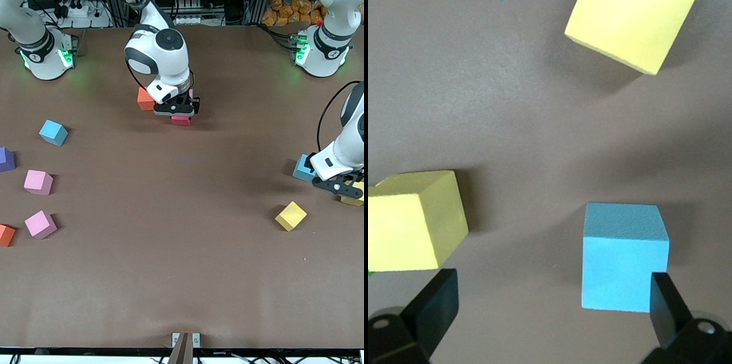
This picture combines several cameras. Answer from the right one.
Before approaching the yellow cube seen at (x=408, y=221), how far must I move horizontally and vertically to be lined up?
Left 11.3cm / up 1.4cm
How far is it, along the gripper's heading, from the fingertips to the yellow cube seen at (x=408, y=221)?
7.7cm
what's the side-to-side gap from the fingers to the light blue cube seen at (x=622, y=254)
Right 4.4cm
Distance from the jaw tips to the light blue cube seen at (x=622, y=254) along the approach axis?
6.5cm
